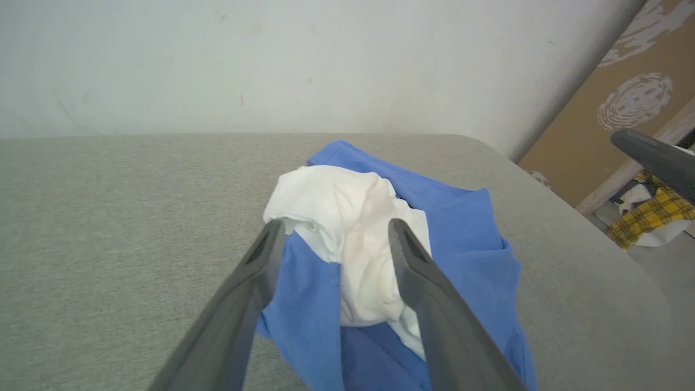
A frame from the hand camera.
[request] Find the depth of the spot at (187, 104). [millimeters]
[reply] 467 mm
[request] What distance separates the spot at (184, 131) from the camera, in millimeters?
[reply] 498 mm
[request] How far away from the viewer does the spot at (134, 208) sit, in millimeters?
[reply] 231 mm
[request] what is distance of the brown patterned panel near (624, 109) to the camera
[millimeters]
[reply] 711 mm
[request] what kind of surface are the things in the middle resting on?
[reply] a plain grey surface
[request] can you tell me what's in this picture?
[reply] a gripper's two dark fingers reach toward a crumpled white cloth lying on a blue one on a grey surface, with a pale wall behind and a brown panel and some yellow checked fabric off to the right.
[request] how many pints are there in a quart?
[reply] two pints
